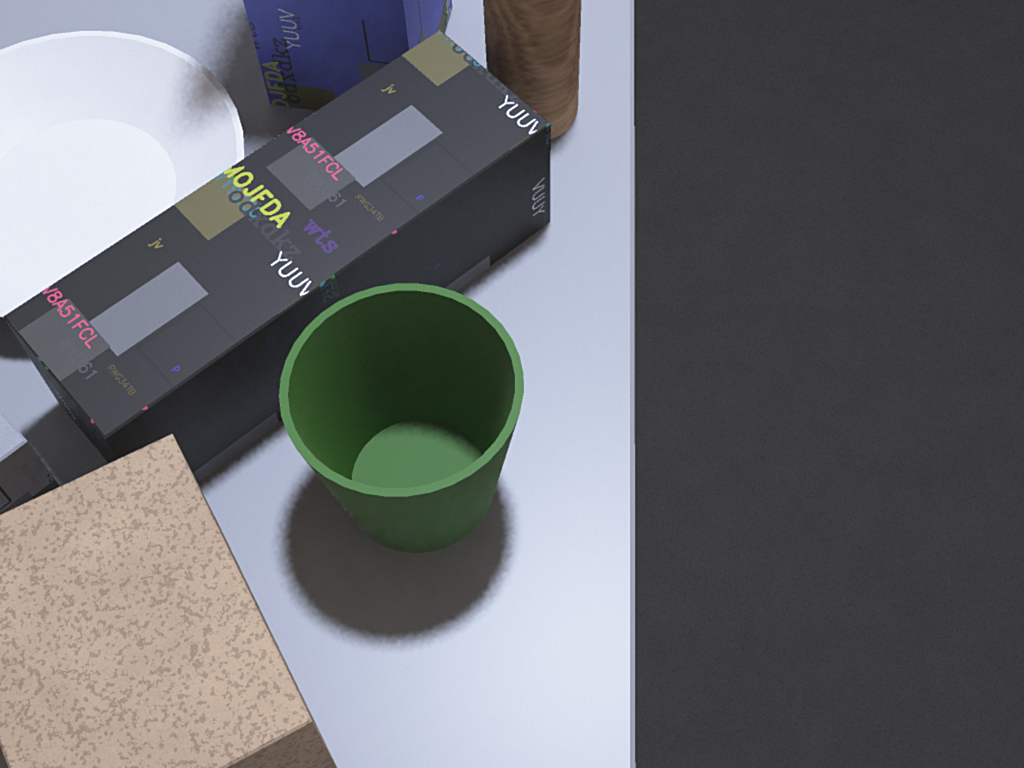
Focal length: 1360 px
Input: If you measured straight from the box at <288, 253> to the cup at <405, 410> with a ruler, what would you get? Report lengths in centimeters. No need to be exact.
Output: around 8 centimeters
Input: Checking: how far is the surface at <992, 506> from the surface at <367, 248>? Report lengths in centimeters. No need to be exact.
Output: around 118 centimeters
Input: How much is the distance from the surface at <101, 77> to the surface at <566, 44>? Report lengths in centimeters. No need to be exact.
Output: around 22 centimeters
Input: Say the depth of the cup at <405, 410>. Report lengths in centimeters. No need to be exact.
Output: around 53 centimeters
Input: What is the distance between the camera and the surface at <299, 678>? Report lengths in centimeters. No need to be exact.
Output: around 49 centimeters
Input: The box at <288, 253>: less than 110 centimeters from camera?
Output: yes
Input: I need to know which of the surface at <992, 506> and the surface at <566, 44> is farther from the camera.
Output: the surface at <992, 506>
